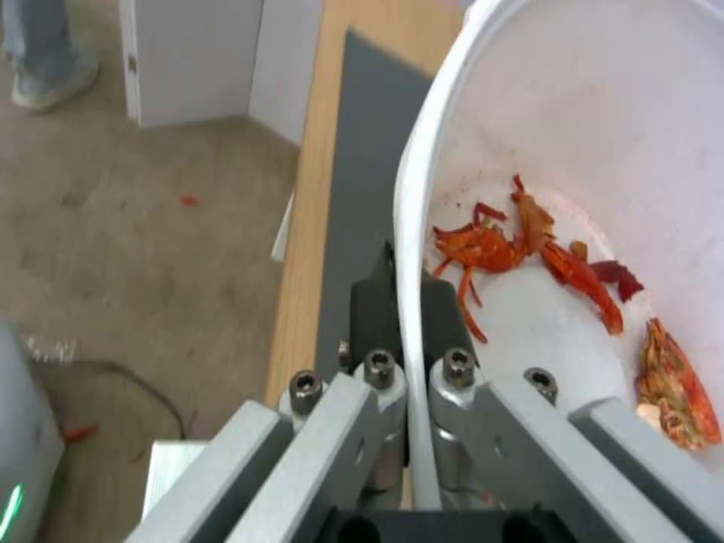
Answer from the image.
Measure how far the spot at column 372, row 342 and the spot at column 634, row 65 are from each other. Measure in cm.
16.9 cm.
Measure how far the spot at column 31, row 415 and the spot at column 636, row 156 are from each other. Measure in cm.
86.5 cm.
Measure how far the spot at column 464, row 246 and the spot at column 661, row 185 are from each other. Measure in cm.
10.8 cm.
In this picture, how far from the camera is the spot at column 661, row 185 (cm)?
19.2 cm.
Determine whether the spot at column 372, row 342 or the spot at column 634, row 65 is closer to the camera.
The spot at column 372, row 342.
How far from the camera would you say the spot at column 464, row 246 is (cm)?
19.2 cm.
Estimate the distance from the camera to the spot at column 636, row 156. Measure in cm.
19.2 cm.
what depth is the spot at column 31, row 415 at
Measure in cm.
62.3 cm.
